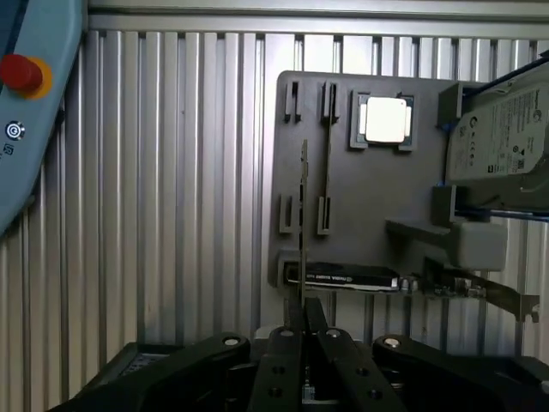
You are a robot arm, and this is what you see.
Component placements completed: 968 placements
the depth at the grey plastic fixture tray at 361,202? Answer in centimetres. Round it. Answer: about 34 cm
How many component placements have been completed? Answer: 968 placements
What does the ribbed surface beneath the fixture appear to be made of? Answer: Metal, possibly aluminium.
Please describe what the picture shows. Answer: The picture shows a grey fixture holding computer components on a ribbed metal surface, with a dark gripper at the bottom edge and a blue-grey panel bearing a red button at the upper left.
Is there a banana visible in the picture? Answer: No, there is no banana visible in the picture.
